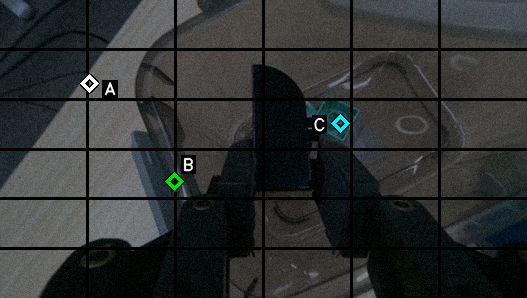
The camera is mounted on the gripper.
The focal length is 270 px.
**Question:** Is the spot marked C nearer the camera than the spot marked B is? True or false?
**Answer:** false

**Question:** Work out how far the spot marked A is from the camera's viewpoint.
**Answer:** The camera sees the spot marked A at a depth of 316 mm.

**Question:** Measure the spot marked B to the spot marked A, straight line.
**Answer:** From the spot marked B to the spot marked A it is 254 mm.

